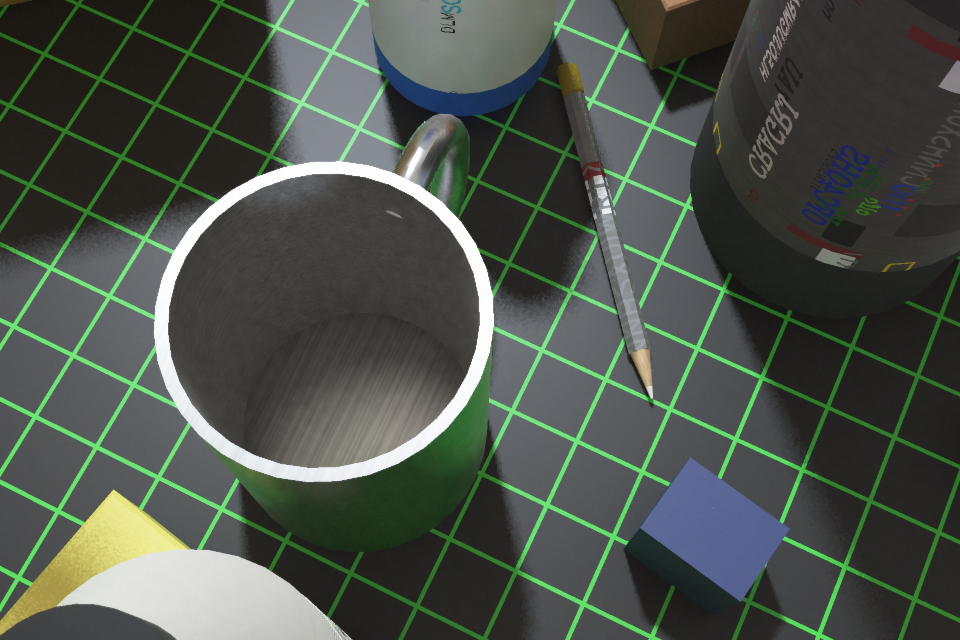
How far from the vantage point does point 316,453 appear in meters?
0.36

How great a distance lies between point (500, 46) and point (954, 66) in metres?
0.15

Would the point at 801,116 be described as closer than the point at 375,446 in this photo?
Yes

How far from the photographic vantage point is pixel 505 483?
36.6cm

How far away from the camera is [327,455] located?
36.4 centimetres

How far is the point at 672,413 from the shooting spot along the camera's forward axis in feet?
1.23

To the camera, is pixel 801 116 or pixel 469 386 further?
pixel 801 116

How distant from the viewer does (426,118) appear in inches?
15.93

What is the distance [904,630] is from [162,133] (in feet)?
0.90

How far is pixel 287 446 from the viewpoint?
365 millimetres

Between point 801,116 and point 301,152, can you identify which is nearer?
point 801,116

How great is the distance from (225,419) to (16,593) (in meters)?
0.08

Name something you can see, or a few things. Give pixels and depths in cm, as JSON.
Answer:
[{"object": "pencil", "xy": [606, 222], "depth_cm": 38.6}, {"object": "mug", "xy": [338, 341], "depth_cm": 37.5}]

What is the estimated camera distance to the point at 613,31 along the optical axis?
0.42 m

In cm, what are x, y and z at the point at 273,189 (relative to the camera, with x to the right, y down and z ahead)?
(-4.8, -3.0, 28.8)

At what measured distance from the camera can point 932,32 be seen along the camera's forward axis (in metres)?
0.24

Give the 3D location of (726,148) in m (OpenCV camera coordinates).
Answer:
(0.069, -0.048, 0.347)

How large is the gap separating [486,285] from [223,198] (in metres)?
0.06
